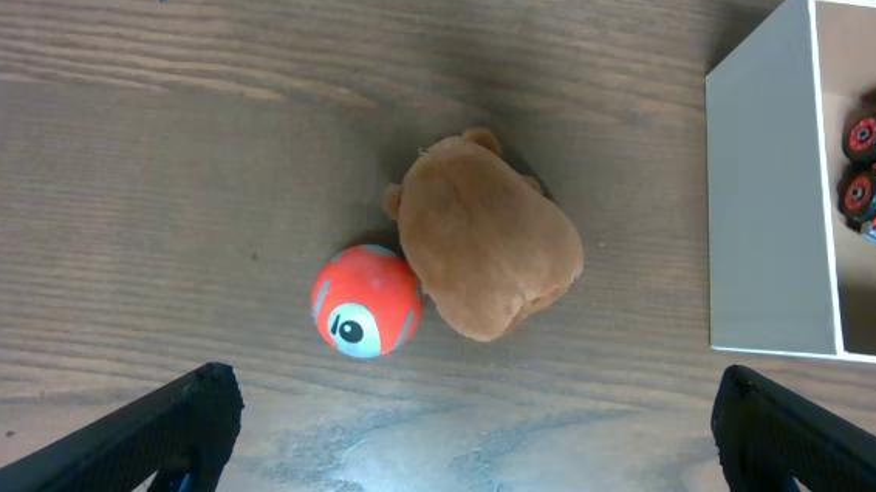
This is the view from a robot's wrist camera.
Suppose a check flags an error unless the orange ball sits left of the gripper from the camera's view. Would the check pass?
Answer:
yes
With respect to the orange ball, does a leftward slide of the gripper in the camera image move it toward it or away from it?
Answer:
toward it
